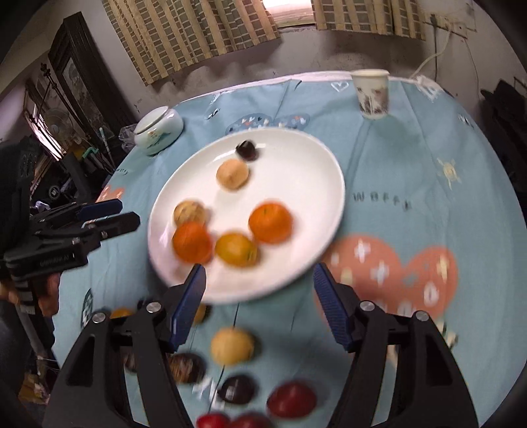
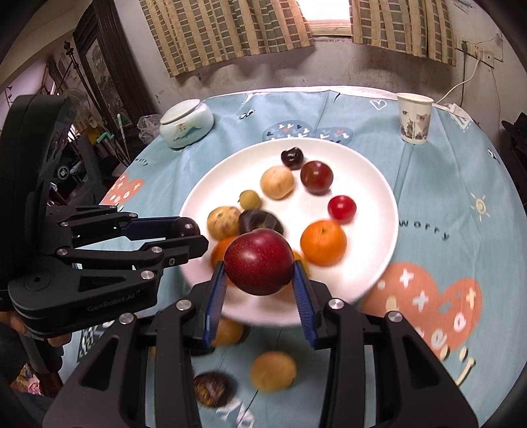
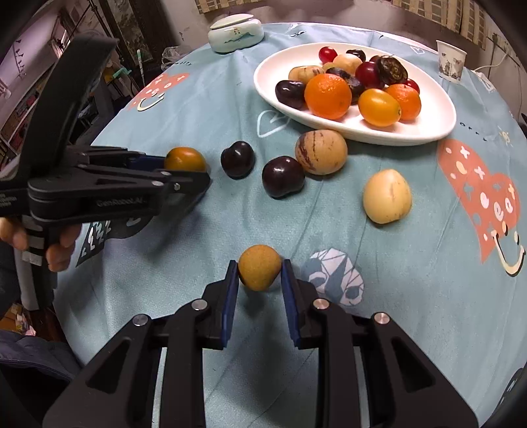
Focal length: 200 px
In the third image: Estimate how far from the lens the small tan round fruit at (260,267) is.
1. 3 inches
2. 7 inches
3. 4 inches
3.
